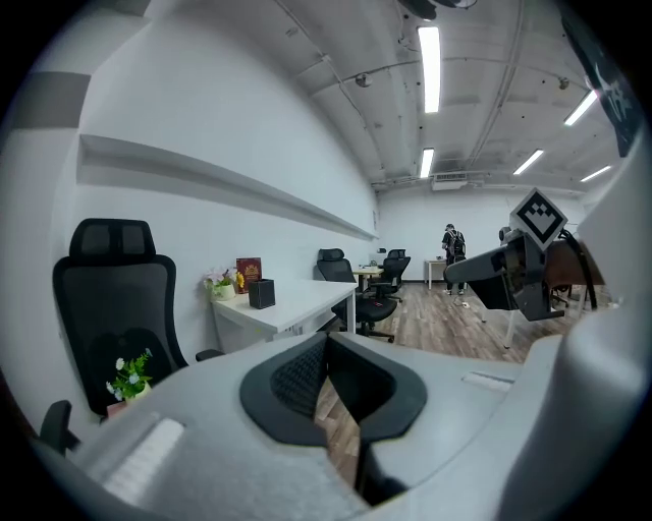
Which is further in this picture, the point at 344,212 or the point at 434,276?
the point at 434,276

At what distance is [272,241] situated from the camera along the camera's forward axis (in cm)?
121.7

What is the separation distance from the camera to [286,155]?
1.140 metres

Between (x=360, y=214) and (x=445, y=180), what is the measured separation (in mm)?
3304

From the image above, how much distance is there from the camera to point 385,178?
4.197 meters

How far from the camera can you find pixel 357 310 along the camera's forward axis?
4.414 ft

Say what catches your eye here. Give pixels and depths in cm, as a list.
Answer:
- black pen holder [262,294]: 61.8 cm
- person [453,245]: 320.7 cm

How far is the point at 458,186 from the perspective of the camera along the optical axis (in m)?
3.782

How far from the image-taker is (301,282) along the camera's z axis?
126.8 cm

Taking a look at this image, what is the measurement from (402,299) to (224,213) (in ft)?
10.852

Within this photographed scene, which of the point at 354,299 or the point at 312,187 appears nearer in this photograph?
the point at 354,299

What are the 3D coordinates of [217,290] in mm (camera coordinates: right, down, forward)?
(-540, 160, 663)

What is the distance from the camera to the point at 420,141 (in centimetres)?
277.3

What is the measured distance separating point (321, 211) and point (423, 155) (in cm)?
268.4

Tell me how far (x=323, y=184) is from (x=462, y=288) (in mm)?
3794

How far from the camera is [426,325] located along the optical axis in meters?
1.794

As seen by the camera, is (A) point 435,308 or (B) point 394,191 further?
(B) point 394,191

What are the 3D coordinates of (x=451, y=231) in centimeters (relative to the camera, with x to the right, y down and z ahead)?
(317.7, -68.7, 323.3)
